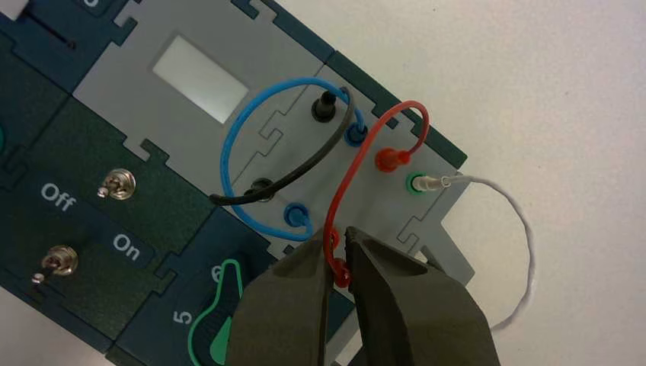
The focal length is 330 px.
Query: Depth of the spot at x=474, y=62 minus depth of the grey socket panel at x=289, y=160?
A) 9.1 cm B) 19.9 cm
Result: A)
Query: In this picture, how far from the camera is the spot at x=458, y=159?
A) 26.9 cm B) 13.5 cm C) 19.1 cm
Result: C)
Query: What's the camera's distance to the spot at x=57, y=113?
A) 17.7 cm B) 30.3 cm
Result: A)
